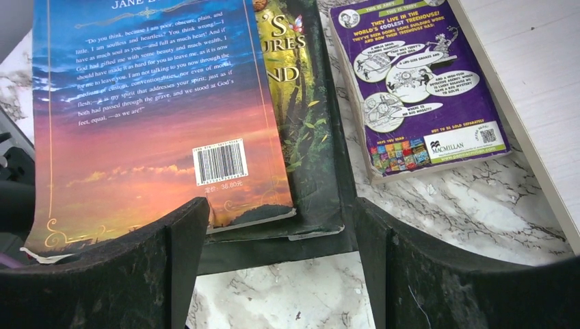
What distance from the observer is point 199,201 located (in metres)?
0.135

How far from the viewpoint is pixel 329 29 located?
1.162 feet

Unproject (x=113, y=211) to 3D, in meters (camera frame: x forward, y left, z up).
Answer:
(0.166, 0.101, -0.025)

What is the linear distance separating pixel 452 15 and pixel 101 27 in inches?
12.54

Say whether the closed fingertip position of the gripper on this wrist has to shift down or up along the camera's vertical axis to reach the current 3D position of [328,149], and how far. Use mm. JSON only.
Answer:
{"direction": "up", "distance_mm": 30}

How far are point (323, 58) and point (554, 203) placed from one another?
20.6cm

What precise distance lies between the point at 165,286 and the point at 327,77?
168 mm

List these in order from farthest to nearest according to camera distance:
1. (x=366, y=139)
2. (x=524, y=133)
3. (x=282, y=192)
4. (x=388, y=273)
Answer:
1. (x=366, y=139)
2. (x=524, y=133)
3. (x=282, y=192)
4. (x=388, y=273)

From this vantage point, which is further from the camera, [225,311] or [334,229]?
[225,311]

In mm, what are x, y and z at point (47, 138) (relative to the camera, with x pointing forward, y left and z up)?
(176, 147, 17)

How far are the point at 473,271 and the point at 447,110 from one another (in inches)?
10.59

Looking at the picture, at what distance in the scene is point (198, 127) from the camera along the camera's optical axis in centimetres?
17.6

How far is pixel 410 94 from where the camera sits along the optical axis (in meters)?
0.294

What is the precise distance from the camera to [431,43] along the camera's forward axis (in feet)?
0.989

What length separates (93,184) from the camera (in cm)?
17.0

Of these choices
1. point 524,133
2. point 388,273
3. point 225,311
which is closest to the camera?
point 388,273

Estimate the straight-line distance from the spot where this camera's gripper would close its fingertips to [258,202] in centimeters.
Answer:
1.9

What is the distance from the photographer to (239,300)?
1.025ft

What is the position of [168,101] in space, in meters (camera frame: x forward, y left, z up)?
(0.180, 0.076, 0.040)

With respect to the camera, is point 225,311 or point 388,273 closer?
point 388,273

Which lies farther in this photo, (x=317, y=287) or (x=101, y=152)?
(x=317, y=287)

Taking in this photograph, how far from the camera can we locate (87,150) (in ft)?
0.574

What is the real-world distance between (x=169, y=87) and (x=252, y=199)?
88mm

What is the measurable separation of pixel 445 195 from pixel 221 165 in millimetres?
229

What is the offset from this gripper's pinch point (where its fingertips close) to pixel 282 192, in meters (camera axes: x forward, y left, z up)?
(0.016, -0.002, 0.004)

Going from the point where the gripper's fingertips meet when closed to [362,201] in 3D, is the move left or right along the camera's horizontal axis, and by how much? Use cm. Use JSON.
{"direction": "right", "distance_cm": 3.8}

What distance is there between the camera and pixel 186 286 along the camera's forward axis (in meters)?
0.115
